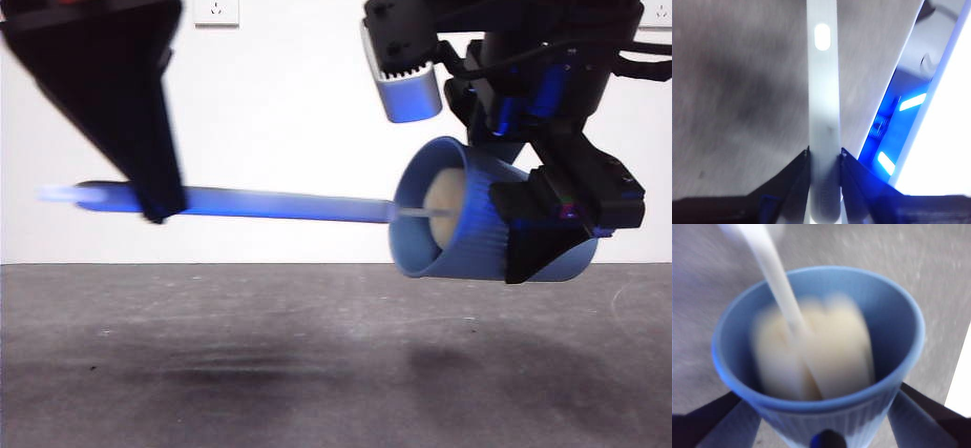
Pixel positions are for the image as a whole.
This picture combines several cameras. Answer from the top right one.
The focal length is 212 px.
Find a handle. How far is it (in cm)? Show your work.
Pixel: (822, 93)
Opposite edges: (809, 112), (839, 111)
Size in the image = √((839 − 809)² + (112 − 111)²) = 30 px
Real size ≈ 1.7 cm
Distance = focal length × real size / size in the image = 212 × 1.7 / 30 = 12.0 cm
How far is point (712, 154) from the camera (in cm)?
23.6
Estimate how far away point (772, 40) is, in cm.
23.7
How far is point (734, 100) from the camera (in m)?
0.24
